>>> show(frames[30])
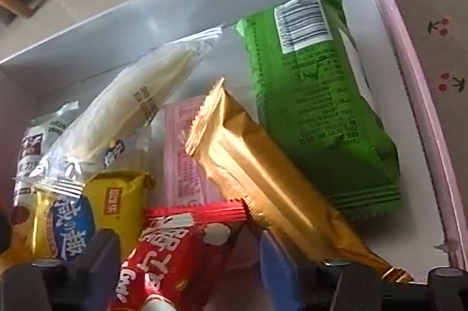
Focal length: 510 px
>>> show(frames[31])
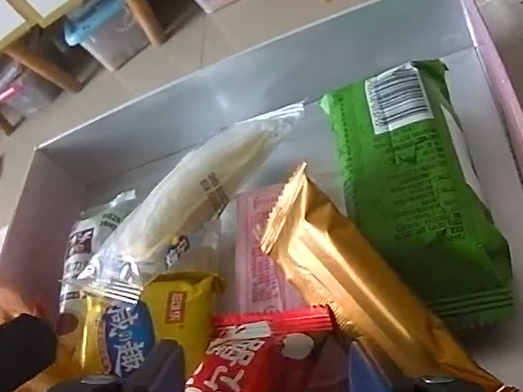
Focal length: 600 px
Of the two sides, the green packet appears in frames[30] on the right.
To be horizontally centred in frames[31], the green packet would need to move left.
